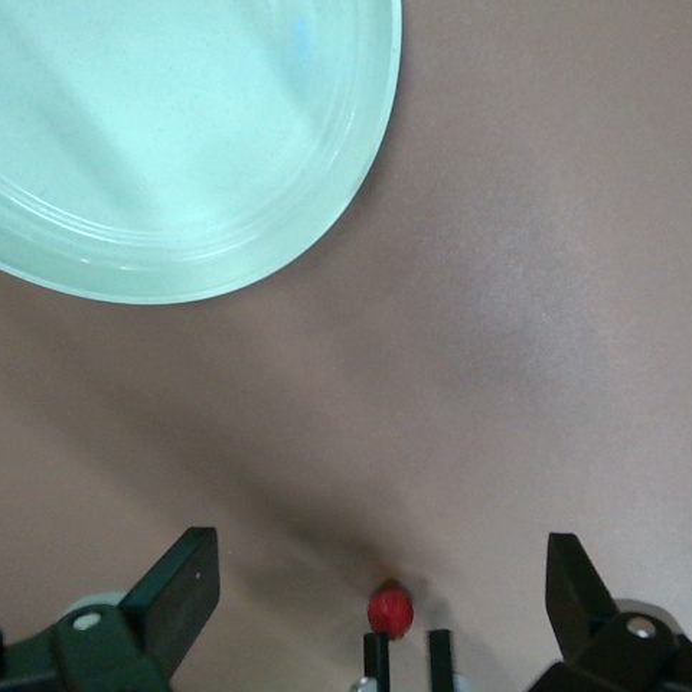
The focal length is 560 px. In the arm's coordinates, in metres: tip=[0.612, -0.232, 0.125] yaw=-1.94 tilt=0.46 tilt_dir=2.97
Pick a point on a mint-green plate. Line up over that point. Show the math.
Mint-green plate: pixel (159, 150)
Spot straight below the gripper: (370, 341)
Offset right in the picture ≈ -0.076 m
Offset up in the picture ≈ 0.096 m
Picture right, in the arm's axes = (cos(yaw), sin(yaw)) = (cos(-1.94), sin(-1.94)) = (-0.361, -0.933)
Picture up, in the arm's axes = (-sin(yaw), cos(yaw)) = (0.933, -0.361)
Move = offset right × picture right + offset up × picture up = -0.076 × (-0.361, -0.933) + 0.096 × (0.933, -0.361) = (0.117, 0.036) m
Goal = tip + move = (0.612, -0.232) + (0.117, 0.036) = (0.729, -0.196) m
Distance to move = √(0.117² + 0.036²) = 0.122 m
Lined up already (within 0.02 m)? 0.122 ≥ 0.02, so no
